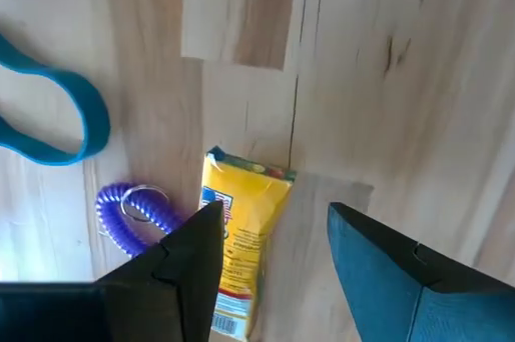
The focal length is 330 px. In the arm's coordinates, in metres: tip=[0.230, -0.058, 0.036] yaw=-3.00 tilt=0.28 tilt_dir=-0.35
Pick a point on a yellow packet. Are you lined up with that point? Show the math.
Yellow packet: at (249, 185)
Spot straight below the gripper: (281, 205)
Gap right in the picture ≈ -0.012 m
Gap up in the picture ≈ 0.008 m
Picture right, in the arm's axes = (cos(yaw), sin(yaw)) = (cos(-3.00), sin(-3.00)) = (-0.990, -0.141)
Picture up, in the arm's axes = (-sin(yaw), cos(yaw)) = (0.141, -0.990)
Move = gap right × picture right + gap up × picture up = -0.012 × (-0.990, -0.141) + 0.008 × (0.141, -0.990) = (0.013, -0.006) m
New position = tip + move = (0.230, -0.058) + (0.013, -0.006) = (0.243, -0.064) m
Distance to move = √(0.013² + (-0.006)²) = 0.014 m
Lined up (within 0.02 m)? 0.014 < 0.02, so yes
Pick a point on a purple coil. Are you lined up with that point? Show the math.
Purple coil: at (145, 200)
Spot straight below the gripper: (281, 205)
Gap right in the picture ≈ -0.067 m
Gap up in the picture ≈ -0.008 m
Picture right, in the arm's axes = (cos(yaw), sin(yaw)) = (cos(-3.00), sin(-3.00)) = (-0.990, -0.141)
Picture up, in the arm's axes = (-sin(yaw), cos(yaw)) = (0.141, -0.990)
Move = gap right × picture right + gap up × picture up = -0.067 × (-0.990, -0.141) + (-0.008) × (0.141, -0.990) = (0.065, 0.017) m
New position = tip + move = (0.230, -0.058) + (0.065, 0.017) = (0.295, -0.041) m
Distance to move = √(0.065² + 0.017²) = 0.067 m
Lined up (within 0.02 m)? 0.067 ≥ 0.02, so no
